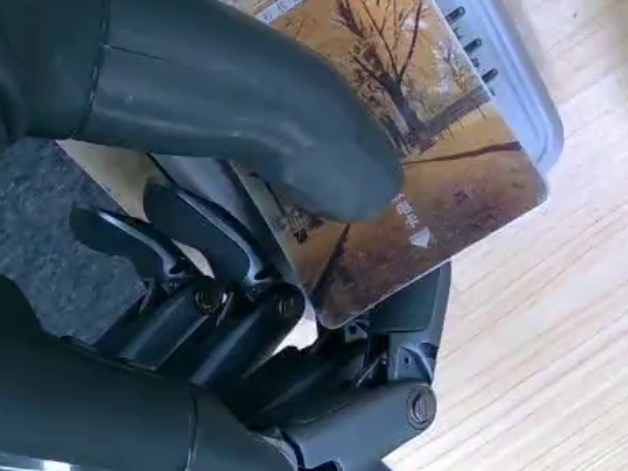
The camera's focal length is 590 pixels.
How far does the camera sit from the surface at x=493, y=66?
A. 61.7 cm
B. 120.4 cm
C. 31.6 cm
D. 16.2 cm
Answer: D. 16.2 cm
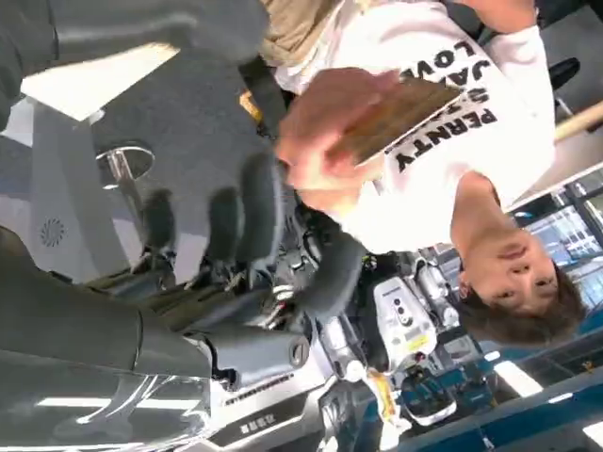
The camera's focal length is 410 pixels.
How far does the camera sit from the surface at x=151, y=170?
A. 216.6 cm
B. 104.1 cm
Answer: A. 216.6 cm
